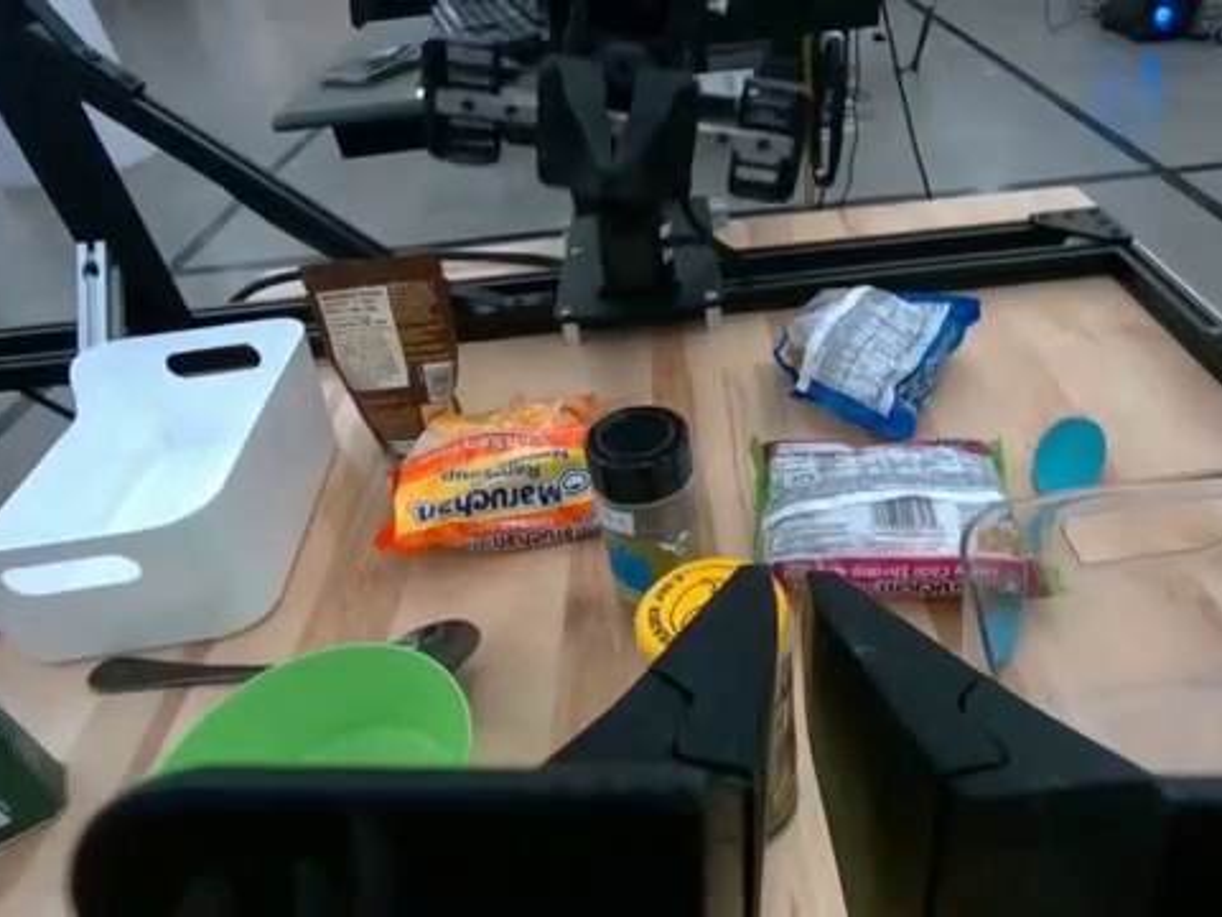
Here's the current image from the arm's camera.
For the shortest reach from an image edge to the blue-white packet at [869, 342], should the arm enter from the left or right edge?
right
Is the x-value of the orange ramen packet at [495, 495] larger than that of the blue-white packet at [869, 342] in the image?
no
Which is safer from a crop that removes the top part of the photo, the yellow-lidded jar or the dark lid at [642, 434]?
the yellow-lidded jar
